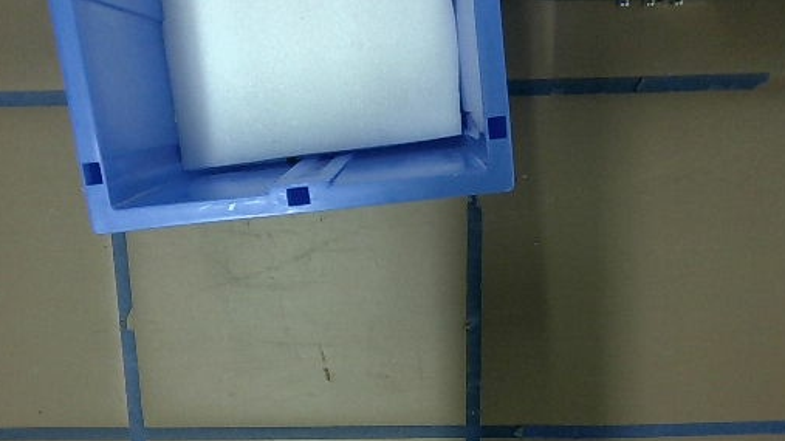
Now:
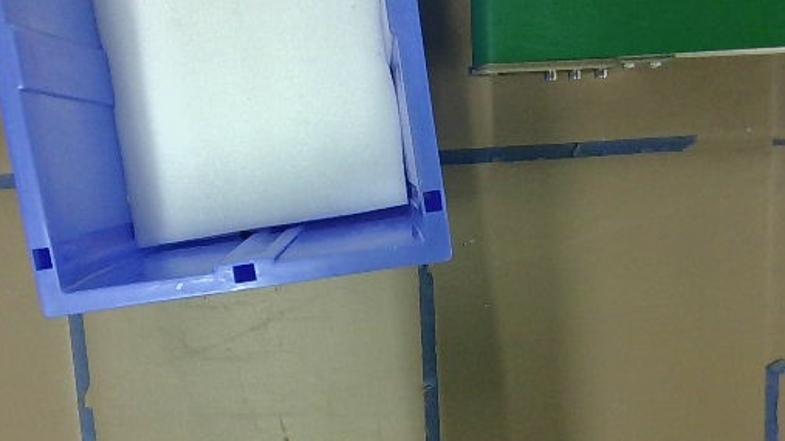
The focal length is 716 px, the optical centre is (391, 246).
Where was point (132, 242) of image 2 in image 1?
[178, 163]
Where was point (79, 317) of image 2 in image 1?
[123, 239]
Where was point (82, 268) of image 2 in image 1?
[131, 186]
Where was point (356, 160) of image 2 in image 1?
[411, 86]
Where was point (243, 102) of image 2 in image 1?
[296, 21]
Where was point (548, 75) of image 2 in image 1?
[620, 0]
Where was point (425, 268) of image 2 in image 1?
[474, 202]
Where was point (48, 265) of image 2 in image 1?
[98, 180]
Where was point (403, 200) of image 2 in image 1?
[457, 130]
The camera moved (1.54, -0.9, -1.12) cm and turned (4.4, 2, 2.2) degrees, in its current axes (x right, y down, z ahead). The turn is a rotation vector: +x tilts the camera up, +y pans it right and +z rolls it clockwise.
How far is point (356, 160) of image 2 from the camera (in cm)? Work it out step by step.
Match in image 1: (411, 86)
Lens distortion: small
Corrected for the turn = (411, 86) rotated by (-4.4, -2, -2.2) degrees = (381, 143)
Parallax in x = 381 - 356 = 25 px
Pixels from centre = 381 - 391 = -10 px
Depth = (focal length * move right - pixels from centre * move ahead) / parallax = (716 * 1.54 - (-10) * (-1.12)) / 25 = (1102.64 - 11.2) / 25 = 1091.44 / 25 = 43.7 cm
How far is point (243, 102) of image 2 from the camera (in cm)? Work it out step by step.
Match in image 1: (296, 21)
Lens distortion: small
Corrected for the turn = (296, 21) rotated by (-4.4, -2, -2.2) degrees = (265, 83)
Parallax in x = 265 - 243 = 22 px
Pixels from centre = 265 - 391 = -126 px
Depth = (focal length * move right - pixels from centre * move ahead) / parallax = (716 * 1.54 - (-126) * (-1.12)) / 22 = (1102.64 - 141.12) / 22 = 961.52 / 22 = 43.7 cm
